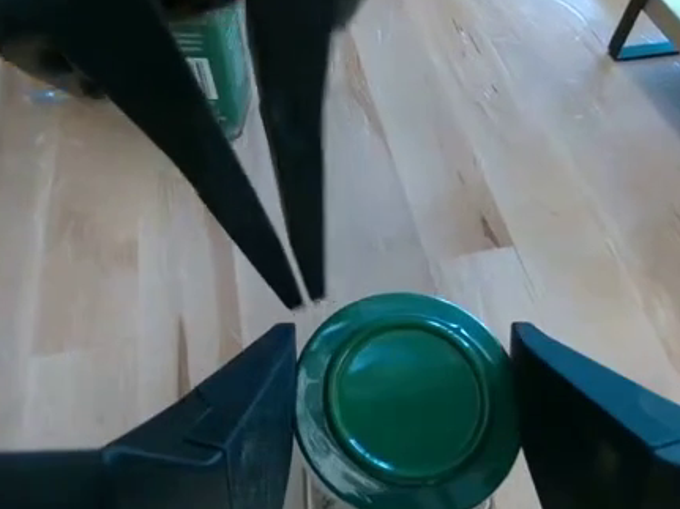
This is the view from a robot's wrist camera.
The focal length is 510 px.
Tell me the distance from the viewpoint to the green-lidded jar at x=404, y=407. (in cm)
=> About 9.0 centimeters
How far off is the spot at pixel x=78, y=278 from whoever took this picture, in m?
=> About 0.222 meters
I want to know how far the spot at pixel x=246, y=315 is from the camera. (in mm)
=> About 214 millimeters
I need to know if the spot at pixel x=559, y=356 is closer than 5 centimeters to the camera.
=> No
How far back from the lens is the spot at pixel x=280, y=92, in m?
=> About 0.104 meters
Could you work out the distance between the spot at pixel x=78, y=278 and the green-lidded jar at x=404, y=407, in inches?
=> About 7.2 inches
